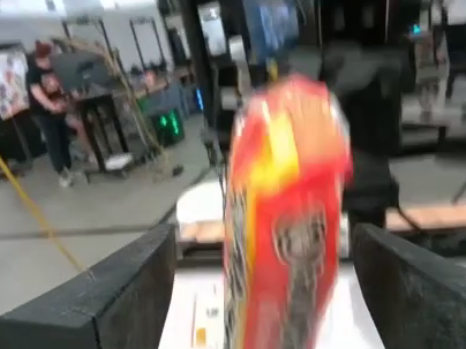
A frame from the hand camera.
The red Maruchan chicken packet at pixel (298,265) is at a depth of 9 cm.
